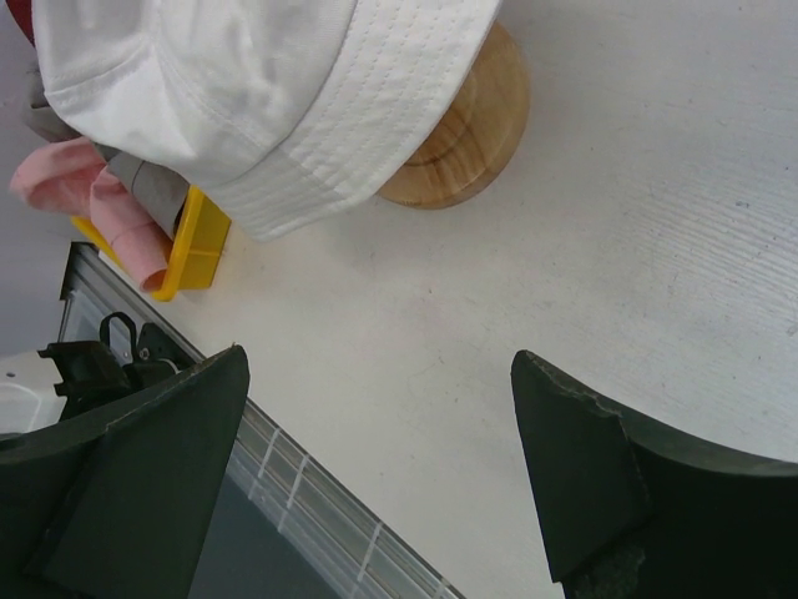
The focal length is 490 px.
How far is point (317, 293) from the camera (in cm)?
47.0
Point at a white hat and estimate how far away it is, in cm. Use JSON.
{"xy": [287, 106], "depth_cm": 21.3}
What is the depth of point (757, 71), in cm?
28.1
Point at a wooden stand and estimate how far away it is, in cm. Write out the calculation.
Location: (471, 144)
Edges: (422, 207), (523, 60)
Size in pixels = √((523 - 422)² + (207 - 60)²) = 178 px
Physical size ≈ 12.5 cm
Depth = focal length · physical size / size in pixels = 490 · 12.5 / 178 = 34.4 cm
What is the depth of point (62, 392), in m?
0.448
